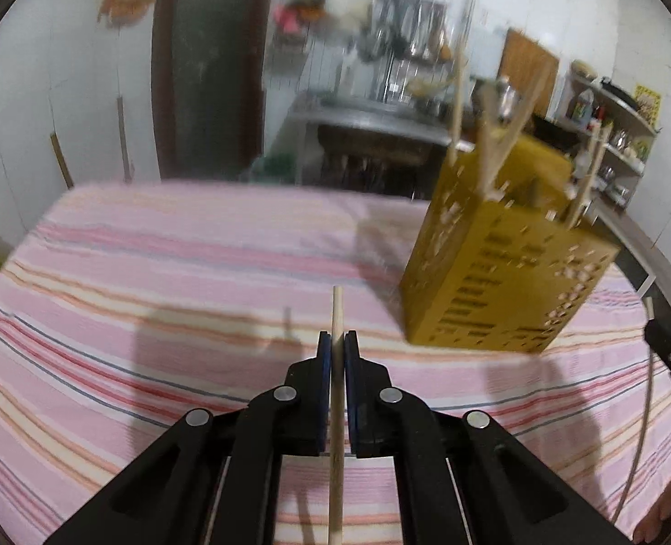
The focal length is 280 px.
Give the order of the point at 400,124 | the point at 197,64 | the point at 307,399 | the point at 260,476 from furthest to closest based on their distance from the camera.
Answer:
the point at 197,64 > the point at 400,124 > the point at 307,399 > the point at 260,476

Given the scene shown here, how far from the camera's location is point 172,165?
1362 mm

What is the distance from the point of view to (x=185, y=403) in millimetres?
146

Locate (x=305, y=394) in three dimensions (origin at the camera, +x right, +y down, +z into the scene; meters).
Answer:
(-0.009, 0.036, 0.077)

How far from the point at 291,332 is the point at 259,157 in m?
1.414

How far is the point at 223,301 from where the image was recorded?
8.22 inches

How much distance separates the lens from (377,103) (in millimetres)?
1108

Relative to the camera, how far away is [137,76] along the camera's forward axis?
93.1 centimetres

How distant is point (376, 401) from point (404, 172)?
1.206 metres

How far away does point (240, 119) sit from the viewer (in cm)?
123.8

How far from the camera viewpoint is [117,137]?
107.9cm

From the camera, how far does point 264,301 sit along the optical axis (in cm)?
21.6

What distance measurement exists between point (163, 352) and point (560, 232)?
27.6cm

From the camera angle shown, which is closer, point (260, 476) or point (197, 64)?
point (260, 476)

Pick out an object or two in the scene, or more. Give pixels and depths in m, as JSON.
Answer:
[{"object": "wooden chopstick", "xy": [336, 309], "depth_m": 0.138}, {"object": "yellow perforated utensil holder", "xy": [506, 273], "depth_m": 0.155}]

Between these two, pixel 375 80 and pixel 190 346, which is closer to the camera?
pixel 190 346

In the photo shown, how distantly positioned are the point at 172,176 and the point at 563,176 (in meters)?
1.780

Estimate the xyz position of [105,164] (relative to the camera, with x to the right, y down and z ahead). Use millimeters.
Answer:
(-1235, -577, 1047)
